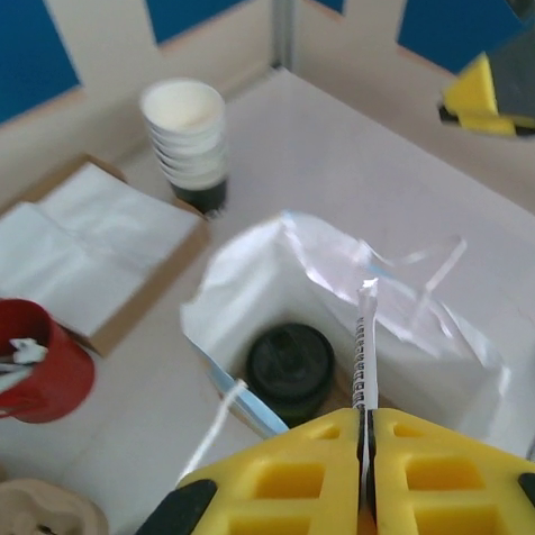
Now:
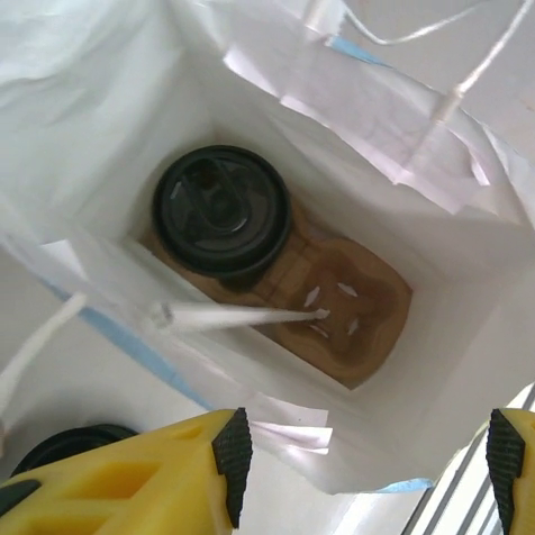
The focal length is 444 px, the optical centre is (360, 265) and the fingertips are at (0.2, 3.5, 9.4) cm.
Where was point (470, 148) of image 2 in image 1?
[439, 317]
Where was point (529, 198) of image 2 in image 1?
[474, 342]
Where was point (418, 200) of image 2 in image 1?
[417, 351]
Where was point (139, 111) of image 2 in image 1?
[252, 301]
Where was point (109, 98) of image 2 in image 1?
[241, 294]
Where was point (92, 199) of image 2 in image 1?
[215, 352]
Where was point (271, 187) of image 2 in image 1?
[323, 349]
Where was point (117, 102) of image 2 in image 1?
[244, 296]
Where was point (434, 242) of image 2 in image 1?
[432, 383]
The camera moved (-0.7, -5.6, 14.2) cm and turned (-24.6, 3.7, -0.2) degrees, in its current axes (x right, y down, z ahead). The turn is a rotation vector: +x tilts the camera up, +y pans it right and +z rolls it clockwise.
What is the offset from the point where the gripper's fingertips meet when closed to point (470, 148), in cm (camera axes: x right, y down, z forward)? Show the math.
Same point in image 1: (439, 317)
Lens distortion: small
Without the rotation = (439, 317) rotated by (24.6, -3.7, 0.2) degrees = (412, 122)
Disparity in x = 412 - 470 = -58 px
Pixels from centre = 412 - 360 = 52 px
Depth = (focal length * move right - pixels from centre * move ahead) / disparity = (444 * (-0.7) - 52 * 14.2) / (-58) = (-310.8 - 738.4) / (-58) = -1049.2 / (-58) = 18.1 cm
Right of the camera = (x - centre x) * depth / focal length = (470 - 360) * 18.1 / 444 = 4.5 cm
Down from the camera = (y - centre y) * depth / focal length = (148 - 265) * 18.1 / 444 = -4.8 cm
From the fingertips = (right, down, depth) - fingertips = (4.5, -4.8, 18.1) - (0.2, 3.5, 9.4) = (4.3, -8.3, 8.7) cm
Would closing now pinch that exact spot? no
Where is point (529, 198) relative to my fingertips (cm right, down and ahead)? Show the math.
Same point in image 1: (474, 342)
Lens distortion: small
Without the rotation = (474, 342) rotated by (24.6, -3.7, 0.2) degrees = (445, 149)
Disparity in x = 445 - 529 = -84 px
Pixels from centre = 445 - 360 = 85 px
Depth = (focal length * move right - pixels from centre * move ahead) / disparity = (444 * (-0.7) - 85 * 14.2) / (-84) = (-310.8 - 1207) / (-84) = -1517.8 / (-84) = 18.1 cm
Right of the camera = (x - centre x) * depth / focal length = (529 - 360) * 18.1 / 444 = 6.9 cm
Down from the camera = (y - centre y) * depth / focal length = (198 - 265) * 18.1 / 444 = -2.7 cm
From the fingertips = (right, down, depth) - fingertips = (6.9, -2.7, 18.1) - (0.2, 3.5, 9.4) = (6.7, -6.2, 8.7) cm
Would closing now pinch that exact spot? no
